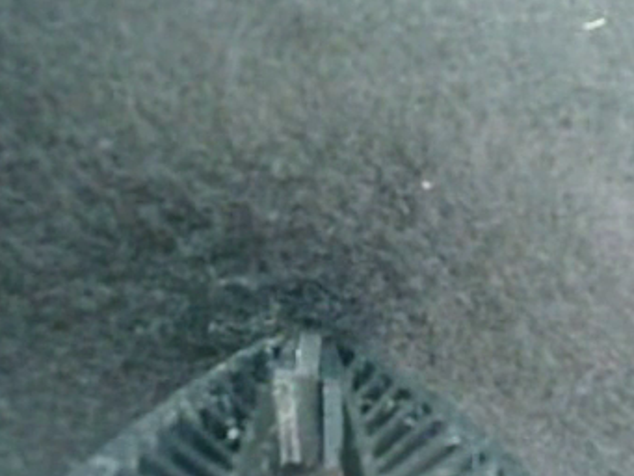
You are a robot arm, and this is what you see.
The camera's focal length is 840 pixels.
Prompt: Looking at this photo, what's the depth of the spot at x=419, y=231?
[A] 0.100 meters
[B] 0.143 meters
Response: B

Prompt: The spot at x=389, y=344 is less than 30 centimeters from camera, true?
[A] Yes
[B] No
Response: A

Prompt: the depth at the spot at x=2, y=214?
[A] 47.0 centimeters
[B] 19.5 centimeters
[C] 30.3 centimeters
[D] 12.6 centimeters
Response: D

